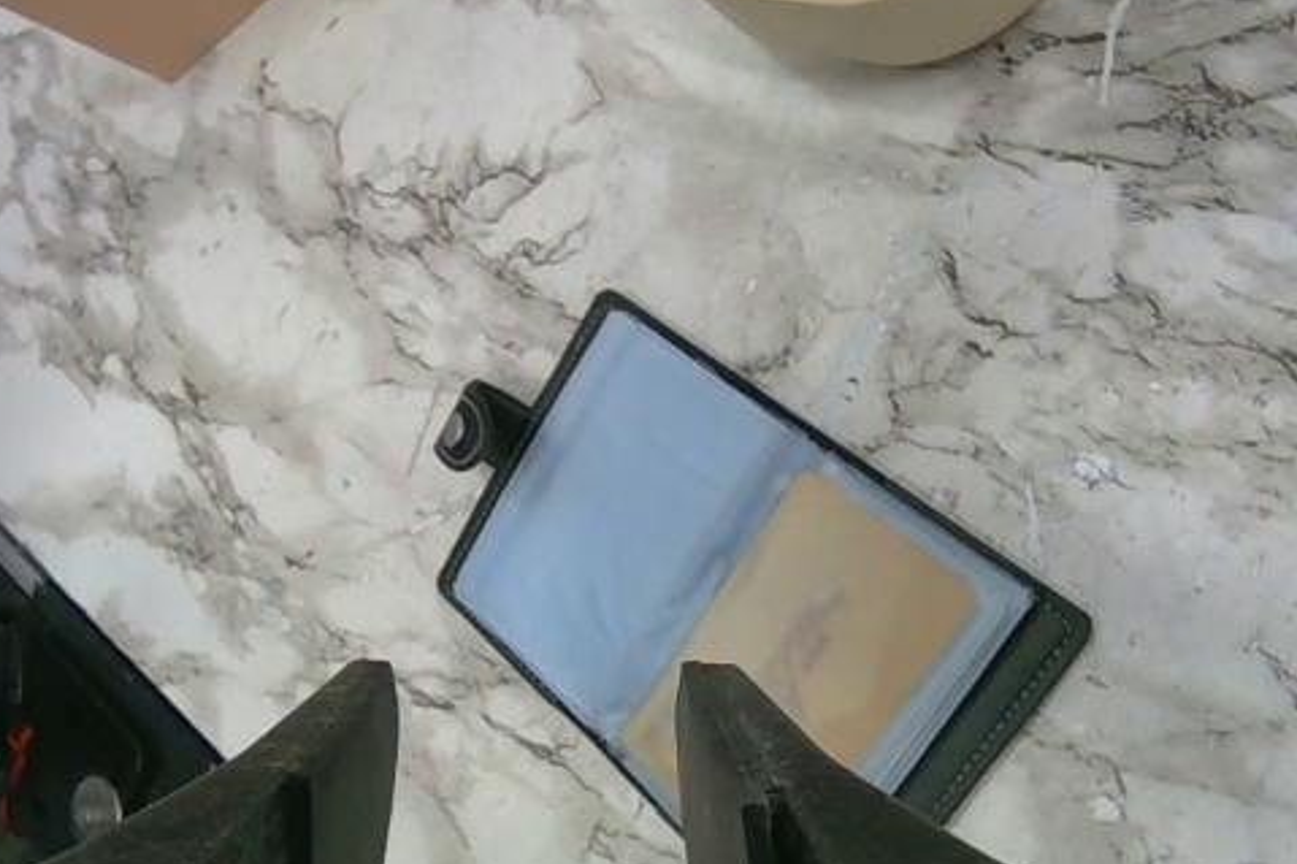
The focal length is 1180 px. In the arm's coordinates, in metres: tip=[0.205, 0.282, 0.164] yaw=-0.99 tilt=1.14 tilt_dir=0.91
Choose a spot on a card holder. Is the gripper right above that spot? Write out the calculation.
Card holder: pixel (580, 654)
Spot straight below the gripper: (911, 701)
Offset right in the picture ≈ -0.091 m
Offset up in the picture ≈ 0.014 m
Picture right, in the arm's axes = (cos(yaw), sin(yaw)) = (cos(-0.99), sin(-0.99)) = (0.549, -0.836)
Picture up, in the arm's axes = (-sin(yaw), cos(yaw)) = (0.836, 0.549)
Move = offset right × picture right + offset up × picture up = -0.091 × (0.549, -0.836) + 0.014 × (0.836, 0.549) = (-0.038, 0.084) m
New position = tip + move = (0.205, 0.282) + (-0.038, 0.084) = (0.167, 0.366) m
Distance to move = √((-0.038)² + 0.084²) = 0.092 m
Lined up (within 0.02 m)? 0.092 ≥ 0.02, so no
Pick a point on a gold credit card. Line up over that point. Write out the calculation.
Gold credit card: pixel (835, 616)
Spot straight below the gripper: (911, 701)
Offset right in the picture ≈ -0.017 m
Offset up in the picture ≈ 0.021 m
Picture right, in the arm's axes = (cos(yaw), sin(yaw)) = (cos(-0.99), sin(-0.99)) = (0.549, -0.836)
Picture up, in the arm's axes = (-sin(yaw), cos(yaw)) = (0.836, 0.549)
Move = offset right × picture right + offset up × picture up = -0.017 × (0.549, -0.836) + 0.021 × (0.836, 0.549) = (0.008, 0.026) m
New position = tip + move = (0.205, 0.282) + (0.008, 0.026) = (0.213, 0.308) m
Distance to move = √(0.008² + 0.026²) = 0.027 m
Lined up to begin with (within 0.02 m)? 0.027 ≥ 0.02, so no
